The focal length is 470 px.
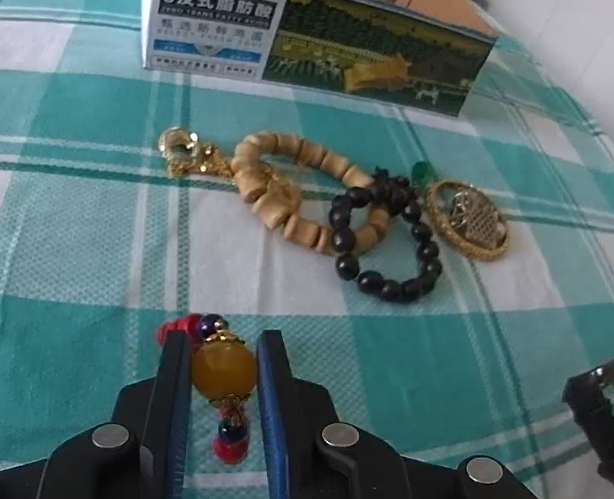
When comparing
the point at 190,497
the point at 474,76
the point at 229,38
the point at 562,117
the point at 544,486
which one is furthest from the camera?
the point at 562,117

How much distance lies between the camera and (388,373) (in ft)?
0.70

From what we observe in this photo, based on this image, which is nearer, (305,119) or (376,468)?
(376,468)

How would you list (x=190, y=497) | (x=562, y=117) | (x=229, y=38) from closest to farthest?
(x=190, y=497) → (x=229, y=38) → (x=562, y=117)

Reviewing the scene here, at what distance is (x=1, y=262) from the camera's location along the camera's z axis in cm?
17.4

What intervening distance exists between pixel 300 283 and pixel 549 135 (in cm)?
39.4

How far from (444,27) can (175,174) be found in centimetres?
23.0

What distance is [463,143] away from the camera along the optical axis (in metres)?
0.38

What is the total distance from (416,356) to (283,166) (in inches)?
5.23

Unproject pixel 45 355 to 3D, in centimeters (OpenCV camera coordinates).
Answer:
(-9.9, 4.3, 15.9)

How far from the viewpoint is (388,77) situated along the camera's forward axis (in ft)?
1.15

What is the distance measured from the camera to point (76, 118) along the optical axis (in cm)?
24.5

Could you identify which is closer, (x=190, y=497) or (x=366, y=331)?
(x=190, y=497)

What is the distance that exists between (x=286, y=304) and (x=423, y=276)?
0.257 feet

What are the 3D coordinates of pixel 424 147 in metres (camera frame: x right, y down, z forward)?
(0.092, -0.076, 0.350)

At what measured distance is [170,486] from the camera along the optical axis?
0.211 ft

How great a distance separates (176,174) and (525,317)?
224 millimetres

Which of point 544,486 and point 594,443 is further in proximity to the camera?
point 544,486

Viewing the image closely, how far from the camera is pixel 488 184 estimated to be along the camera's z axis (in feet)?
1.14

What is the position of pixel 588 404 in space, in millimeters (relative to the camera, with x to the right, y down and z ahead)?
(127, 68, 174)

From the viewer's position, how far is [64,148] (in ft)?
0.74

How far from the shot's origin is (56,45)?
284 mm

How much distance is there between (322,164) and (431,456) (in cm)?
17.3
